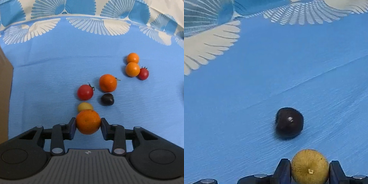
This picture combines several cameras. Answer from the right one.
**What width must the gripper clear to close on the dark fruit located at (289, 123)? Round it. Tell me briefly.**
Just about 1 inch.

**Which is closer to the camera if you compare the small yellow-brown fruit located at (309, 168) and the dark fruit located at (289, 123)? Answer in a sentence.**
The small yellow-brown fruit is in front.

